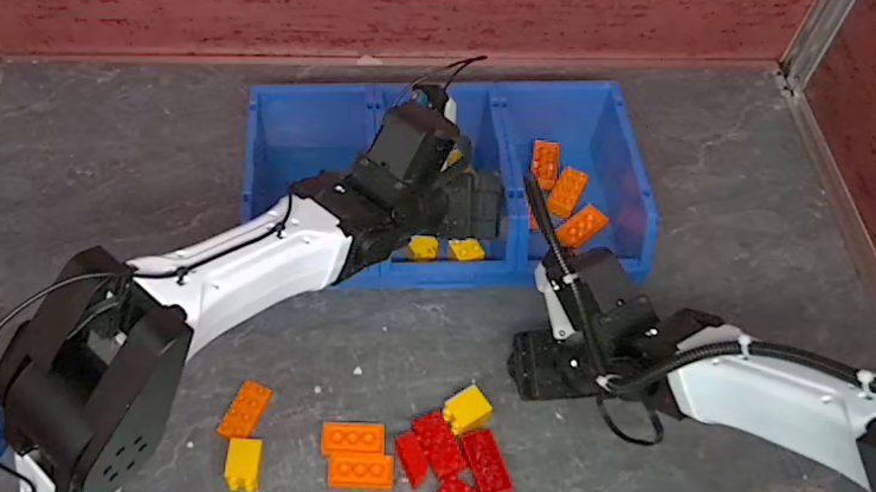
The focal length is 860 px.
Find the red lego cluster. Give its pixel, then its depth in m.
(469, 465), 0.863 m
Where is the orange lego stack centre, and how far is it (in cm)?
(356, 454), 87.9 cm
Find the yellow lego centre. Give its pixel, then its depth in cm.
(467, 410), 89.1 cm
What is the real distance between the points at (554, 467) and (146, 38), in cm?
79.1
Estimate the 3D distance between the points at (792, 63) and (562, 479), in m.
0.731
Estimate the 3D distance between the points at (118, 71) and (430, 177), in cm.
65.5
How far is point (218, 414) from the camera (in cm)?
90.8
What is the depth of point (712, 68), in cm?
124.2
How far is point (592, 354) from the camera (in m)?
0.706
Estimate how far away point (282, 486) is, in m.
0.867
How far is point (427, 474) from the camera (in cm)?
87.2
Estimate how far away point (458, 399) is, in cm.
89.8
